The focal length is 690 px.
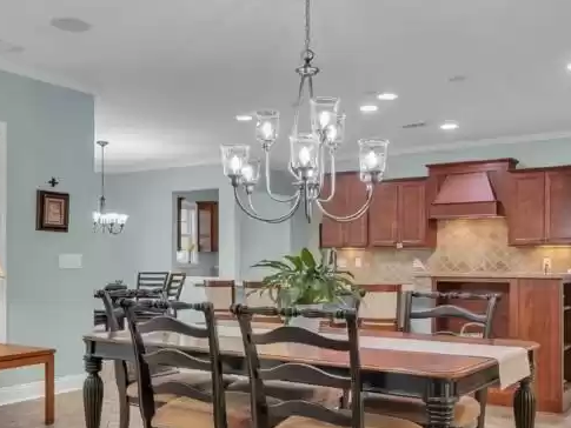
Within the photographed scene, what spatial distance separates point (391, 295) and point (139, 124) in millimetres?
3267

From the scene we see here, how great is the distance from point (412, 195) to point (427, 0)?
4971 mm

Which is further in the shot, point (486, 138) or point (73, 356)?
point (486, 138)

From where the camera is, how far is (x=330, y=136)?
3.38 m

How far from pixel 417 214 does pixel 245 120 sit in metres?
2.75

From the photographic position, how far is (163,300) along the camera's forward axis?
9.77ft

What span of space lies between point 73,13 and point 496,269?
19.4 ft

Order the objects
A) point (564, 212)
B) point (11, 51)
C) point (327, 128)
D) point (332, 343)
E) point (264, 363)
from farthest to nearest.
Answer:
point (564, 212)
point (11, 51)
point (327, 128)
point (264, 363)
point (332, 343)

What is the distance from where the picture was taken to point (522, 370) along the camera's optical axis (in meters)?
2.78

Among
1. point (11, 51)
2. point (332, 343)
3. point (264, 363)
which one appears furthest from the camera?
point (11, 51)

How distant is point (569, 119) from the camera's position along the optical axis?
706 cm

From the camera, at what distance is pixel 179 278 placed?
29.8ft

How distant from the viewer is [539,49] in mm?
4692

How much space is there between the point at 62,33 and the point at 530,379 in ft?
11.1

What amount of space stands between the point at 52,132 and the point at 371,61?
2.52 metres

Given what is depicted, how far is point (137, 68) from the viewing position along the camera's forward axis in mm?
5153

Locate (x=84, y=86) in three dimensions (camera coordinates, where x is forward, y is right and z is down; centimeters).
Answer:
(563, -164, -104)

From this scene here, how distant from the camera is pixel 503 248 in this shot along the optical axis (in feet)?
26.9

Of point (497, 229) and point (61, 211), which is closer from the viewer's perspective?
point (61, 211)

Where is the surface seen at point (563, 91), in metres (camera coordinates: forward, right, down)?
(5.83, 2.31, -1.02)

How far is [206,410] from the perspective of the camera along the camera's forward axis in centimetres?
281

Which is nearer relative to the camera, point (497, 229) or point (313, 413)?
point (313, 413)

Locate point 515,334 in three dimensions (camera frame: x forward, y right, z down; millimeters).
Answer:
(4862, 1620, 854)
